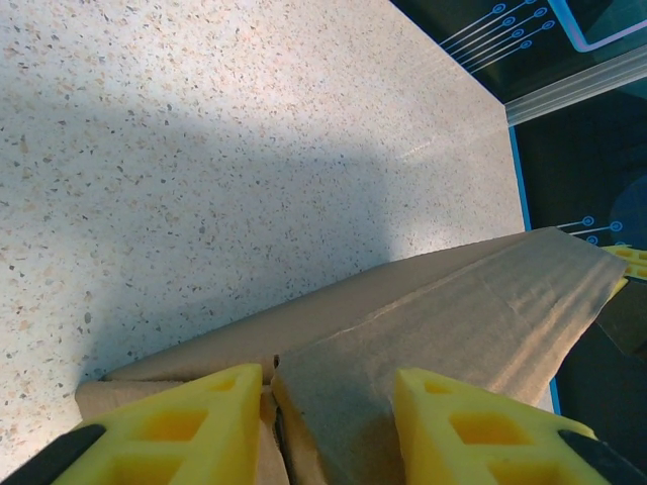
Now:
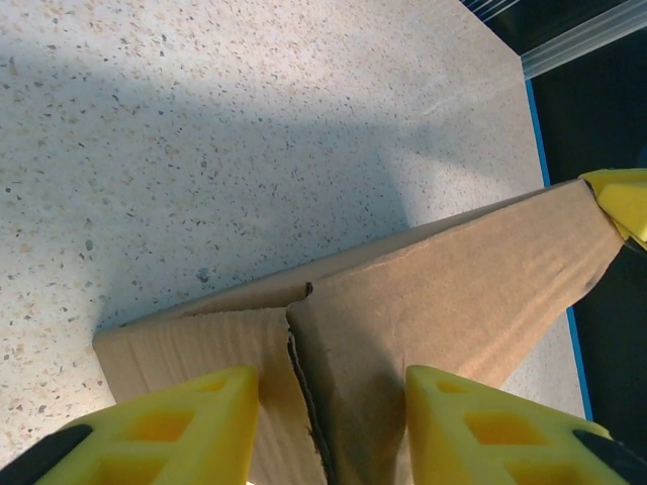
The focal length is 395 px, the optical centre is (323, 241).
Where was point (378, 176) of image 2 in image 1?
[368, 231]
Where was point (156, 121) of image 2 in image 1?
[158, 190]
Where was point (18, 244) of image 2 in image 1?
[18, 321]
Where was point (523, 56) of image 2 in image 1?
[507, 104]
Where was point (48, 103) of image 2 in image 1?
[55, 178]
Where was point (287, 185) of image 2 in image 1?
[281, 246]
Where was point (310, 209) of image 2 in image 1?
[303, 268]
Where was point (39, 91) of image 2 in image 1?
[48, 167]
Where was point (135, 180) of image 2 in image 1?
[136, 250]
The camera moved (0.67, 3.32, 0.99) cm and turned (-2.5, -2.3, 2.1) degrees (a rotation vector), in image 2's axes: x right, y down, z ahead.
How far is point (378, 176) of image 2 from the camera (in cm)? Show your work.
Same point in image 1: (368, 231)
Lens distortion: small
With the camera's turn undone = (368, 231) rotated by (2.5, 2.3, -2.1) degrees = (384, 212)
Shift in y = 212 - 176 = 36 px
Pixels from centre = 212 - 241 = -29 px
Depth = (focal length * move down - pixels from centre * move ahead) / shift = (395 * 3.32 - (-29) * 0.99) / 36 = (1311.4 - (-28.71)) / 36 = 1340.11 / 36 = 37.2 cm
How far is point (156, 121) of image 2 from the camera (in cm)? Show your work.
Same point in image 1: (158, 190)
Lens distortion: small
With the camera's turn undone = (158, 190) rotated by (2.5, 2.3, -2.1) degrees = (173, 179)
Shift in y = 179 - 121 = 58 px
Pixels from centre = 179 - 241 = -62 px
Depth = (focal length * move down - pixels from centre * move ahead) / shift = (395 * 3.32 - (-62) * 0.99) / 58 = (1311.4 - (-61.38)) / 58 = 1372.78 / 58 = 23.7 cm
